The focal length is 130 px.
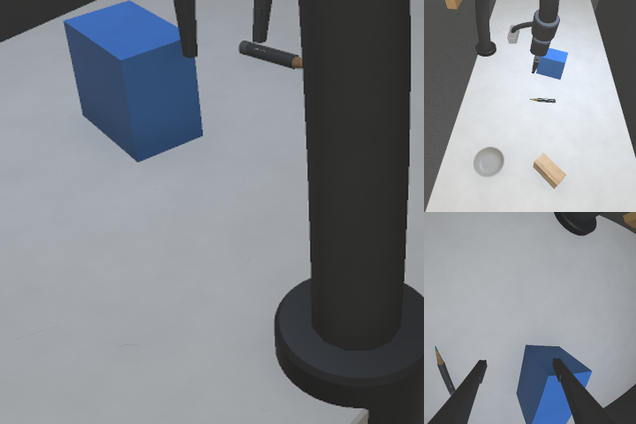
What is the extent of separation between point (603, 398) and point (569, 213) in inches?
19.07

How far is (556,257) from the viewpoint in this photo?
0.634ft

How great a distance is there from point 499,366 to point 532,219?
0.246m

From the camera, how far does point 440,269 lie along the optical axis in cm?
14.6

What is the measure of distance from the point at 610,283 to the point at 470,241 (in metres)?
0.276

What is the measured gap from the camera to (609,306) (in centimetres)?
24.5

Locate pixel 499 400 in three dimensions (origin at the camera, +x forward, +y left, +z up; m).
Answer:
(0.208, 0.055, -0.158)

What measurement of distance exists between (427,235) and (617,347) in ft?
1.520

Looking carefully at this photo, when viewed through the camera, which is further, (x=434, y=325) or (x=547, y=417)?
(x=434, y=325)

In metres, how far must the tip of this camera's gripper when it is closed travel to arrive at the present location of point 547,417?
0.089

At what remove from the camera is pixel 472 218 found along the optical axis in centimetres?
14.4

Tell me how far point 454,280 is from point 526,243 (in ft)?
0.394

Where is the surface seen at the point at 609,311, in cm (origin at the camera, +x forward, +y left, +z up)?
(24.8, -17.2, 1.3)

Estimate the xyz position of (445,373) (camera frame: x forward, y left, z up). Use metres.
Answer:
(0.160, 0.130, -0.087)

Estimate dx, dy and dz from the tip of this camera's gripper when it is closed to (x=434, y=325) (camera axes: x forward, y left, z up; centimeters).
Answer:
(2.8, 13.1, 3.5)

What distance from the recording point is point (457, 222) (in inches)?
5.46

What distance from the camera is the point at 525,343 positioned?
202 mm

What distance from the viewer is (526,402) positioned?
159mm

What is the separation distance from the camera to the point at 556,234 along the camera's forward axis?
187 millimetres

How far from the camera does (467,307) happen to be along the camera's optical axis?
0.550ft

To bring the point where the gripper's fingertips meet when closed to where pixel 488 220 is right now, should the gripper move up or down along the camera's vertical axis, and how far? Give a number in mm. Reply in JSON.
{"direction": "up", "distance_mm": 196}

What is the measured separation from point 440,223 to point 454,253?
6.4 centimetres

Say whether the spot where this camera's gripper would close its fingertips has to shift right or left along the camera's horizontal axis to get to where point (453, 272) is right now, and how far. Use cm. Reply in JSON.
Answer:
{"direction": "left", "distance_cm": 9.6}
